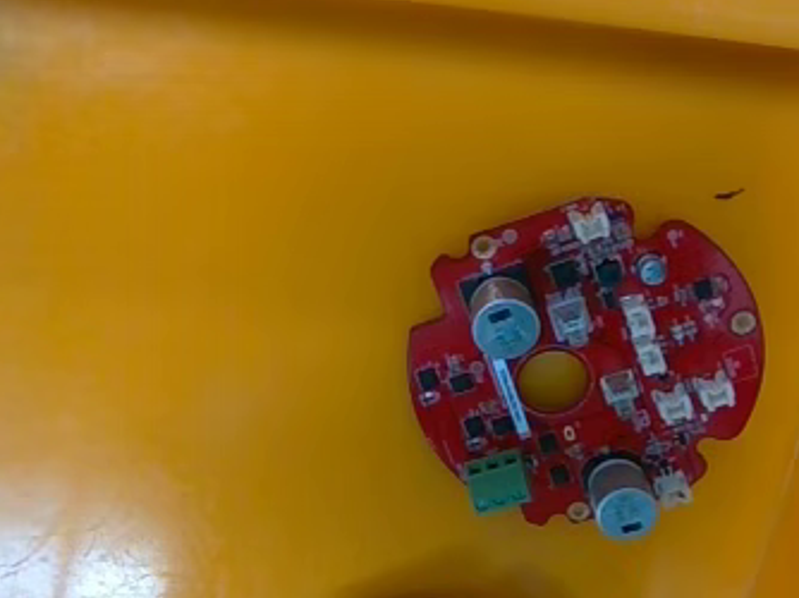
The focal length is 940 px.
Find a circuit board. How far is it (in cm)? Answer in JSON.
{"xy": [671, 340], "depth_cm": 24.0}
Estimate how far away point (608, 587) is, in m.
0.282
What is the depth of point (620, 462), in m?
0.253
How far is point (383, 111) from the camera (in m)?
0.227
